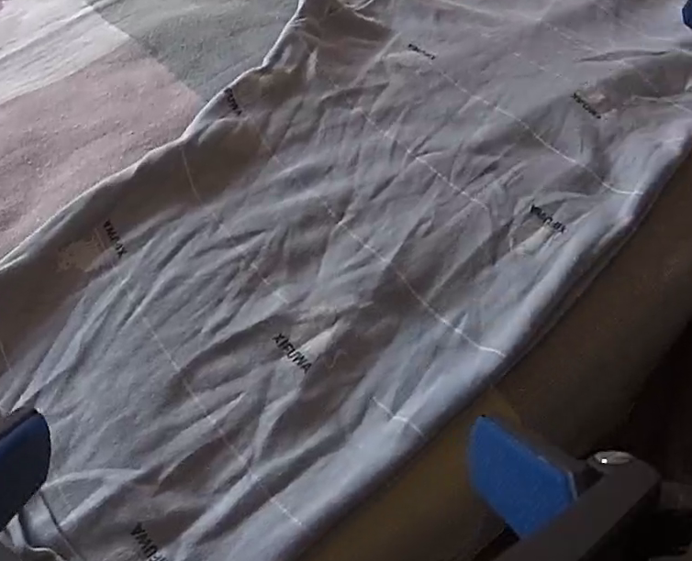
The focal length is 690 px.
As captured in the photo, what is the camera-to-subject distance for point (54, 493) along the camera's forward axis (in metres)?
0.20

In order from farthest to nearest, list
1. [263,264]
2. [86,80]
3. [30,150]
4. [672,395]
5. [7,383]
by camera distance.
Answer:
[672,395] → [86,80] → [30,150] → [263,264] → [7,383]

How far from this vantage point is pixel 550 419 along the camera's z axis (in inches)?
9.37

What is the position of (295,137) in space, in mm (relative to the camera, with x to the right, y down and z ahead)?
(-22, -63, 298)

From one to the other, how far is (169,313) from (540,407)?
138mm

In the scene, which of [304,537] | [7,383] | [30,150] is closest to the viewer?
[304,537]

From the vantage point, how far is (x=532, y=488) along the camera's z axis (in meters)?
0.12

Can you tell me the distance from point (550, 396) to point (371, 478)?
7.7cm

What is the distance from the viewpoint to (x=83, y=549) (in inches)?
7.37

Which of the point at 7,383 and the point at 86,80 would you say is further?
the point at 86,80

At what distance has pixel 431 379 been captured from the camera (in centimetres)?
23.1

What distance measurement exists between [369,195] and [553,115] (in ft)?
0.35

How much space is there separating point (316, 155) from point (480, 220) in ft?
0.25

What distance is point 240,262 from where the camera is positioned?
0.25 metres

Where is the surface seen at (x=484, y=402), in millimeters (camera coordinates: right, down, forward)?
(48, 42, 231)

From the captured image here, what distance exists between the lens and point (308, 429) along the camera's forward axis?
0.22m

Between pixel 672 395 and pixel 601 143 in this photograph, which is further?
pixel 672 395

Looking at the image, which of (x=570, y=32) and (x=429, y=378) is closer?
(x=429, y=378)

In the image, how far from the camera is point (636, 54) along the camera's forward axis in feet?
1.13

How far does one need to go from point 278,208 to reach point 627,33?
24.5 centimetres

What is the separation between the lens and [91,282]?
245 millimetres

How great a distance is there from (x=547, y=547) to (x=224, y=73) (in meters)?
0.31

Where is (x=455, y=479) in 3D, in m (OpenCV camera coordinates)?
(0.037, 0.066, 0.218)
